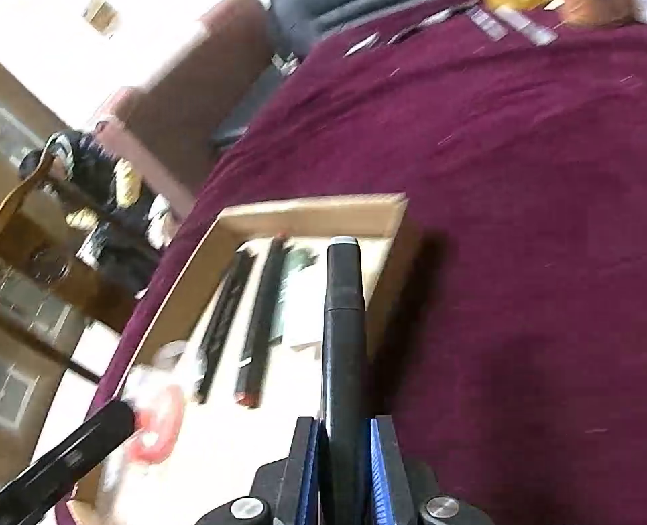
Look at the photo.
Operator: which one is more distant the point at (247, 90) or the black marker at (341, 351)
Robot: point at (247, 90)
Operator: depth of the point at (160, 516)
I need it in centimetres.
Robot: 24
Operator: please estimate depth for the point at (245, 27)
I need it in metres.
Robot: 1.54
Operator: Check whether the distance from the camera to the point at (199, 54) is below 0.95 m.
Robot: no
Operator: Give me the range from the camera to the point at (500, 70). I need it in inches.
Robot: 13
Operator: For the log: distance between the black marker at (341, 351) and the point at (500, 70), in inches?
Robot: 14
